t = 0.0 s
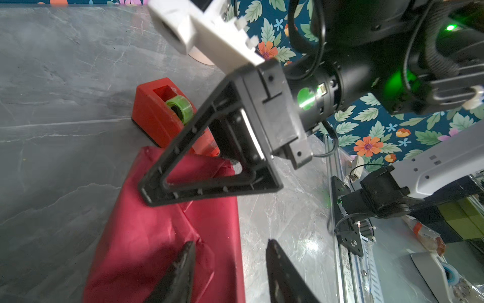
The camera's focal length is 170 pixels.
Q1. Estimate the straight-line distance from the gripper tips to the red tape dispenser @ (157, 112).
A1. 204 millimetres

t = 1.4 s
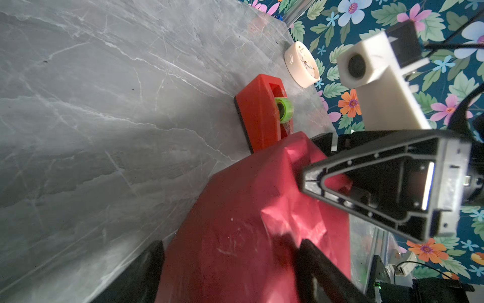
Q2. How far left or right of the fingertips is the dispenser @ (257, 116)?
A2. 43 millimetres right

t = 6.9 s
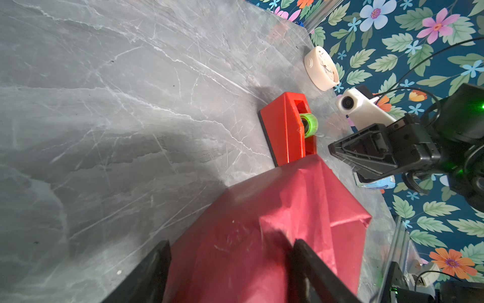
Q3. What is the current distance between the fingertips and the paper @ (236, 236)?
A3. 8 millimetres

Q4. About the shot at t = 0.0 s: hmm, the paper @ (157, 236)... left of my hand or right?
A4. left

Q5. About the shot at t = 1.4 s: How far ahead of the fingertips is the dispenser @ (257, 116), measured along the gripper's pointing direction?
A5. 200 millimetres

